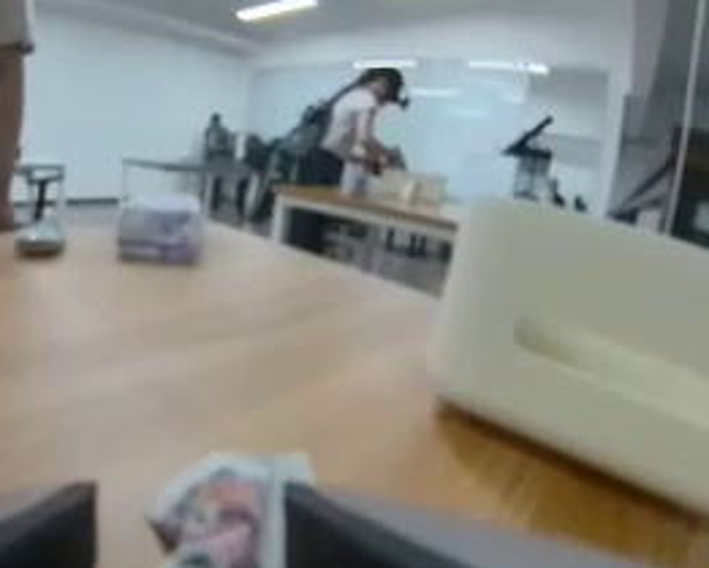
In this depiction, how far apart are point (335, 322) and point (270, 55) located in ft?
22.351

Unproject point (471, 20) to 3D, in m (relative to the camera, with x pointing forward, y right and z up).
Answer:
(4.718, 1.603, 3.075)

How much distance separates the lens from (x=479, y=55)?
4.771 m

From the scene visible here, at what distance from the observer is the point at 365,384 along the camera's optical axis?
29.8cm

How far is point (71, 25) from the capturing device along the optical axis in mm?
3809

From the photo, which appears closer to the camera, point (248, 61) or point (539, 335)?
point (539, 335)

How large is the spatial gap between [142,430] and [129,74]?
6085 millimetres

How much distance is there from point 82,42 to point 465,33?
4.816 metres

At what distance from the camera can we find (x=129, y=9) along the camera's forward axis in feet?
13.588

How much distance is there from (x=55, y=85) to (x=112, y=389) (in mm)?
5632

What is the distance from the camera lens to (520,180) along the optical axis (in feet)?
15.999

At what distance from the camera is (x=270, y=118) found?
20.255 ft

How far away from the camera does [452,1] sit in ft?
15.634

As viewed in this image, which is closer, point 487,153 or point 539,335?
point 539,335

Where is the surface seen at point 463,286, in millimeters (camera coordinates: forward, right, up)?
(244, 61, -1)

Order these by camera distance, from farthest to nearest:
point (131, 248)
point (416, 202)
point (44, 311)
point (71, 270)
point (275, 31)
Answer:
point (275, 31) > point (416, 202) > point (131, 248) > point (71, 270) > point (44, 311)

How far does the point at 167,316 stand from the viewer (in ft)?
1.051

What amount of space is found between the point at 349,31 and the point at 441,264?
3.439 metres

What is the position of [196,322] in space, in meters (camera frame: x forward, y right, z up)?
(0.326, -0.130, -0.033)

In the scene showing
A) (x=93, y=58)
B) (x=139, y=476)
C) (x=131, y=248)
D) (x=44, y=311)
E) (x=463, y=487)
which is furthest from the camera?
(x=93, y=58)

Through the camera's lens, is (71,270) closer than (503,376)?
No

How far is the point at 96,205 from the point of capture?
4694mm

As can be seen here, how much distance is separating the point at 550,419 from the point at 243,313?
257mm
